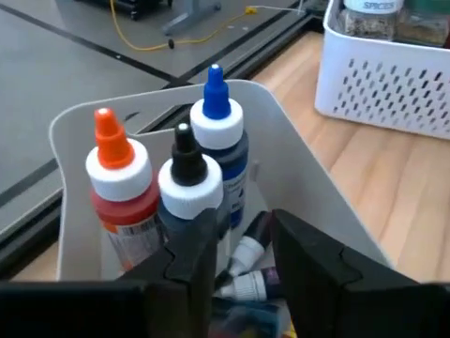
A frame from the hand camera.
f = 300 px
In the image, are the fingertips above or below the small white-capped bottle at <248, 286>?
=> The fingertips appear above the small white-capped bottle at <248, 286> in the image.
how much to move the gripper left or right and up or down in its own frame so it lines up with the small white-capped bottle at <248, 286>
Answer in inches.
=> Go 0.3 in right and 2.5 in down.
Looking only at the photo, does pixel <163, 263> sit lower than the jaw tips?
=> Yes.
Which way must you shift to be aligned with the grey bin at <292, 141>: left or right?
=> Right, that's it.
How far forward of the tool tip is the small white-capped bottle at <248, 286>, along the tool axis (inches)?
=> About 1.6 in, forward only.
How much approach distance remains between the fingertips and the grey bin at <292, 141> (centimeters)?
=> Around 8.5 cm forward.
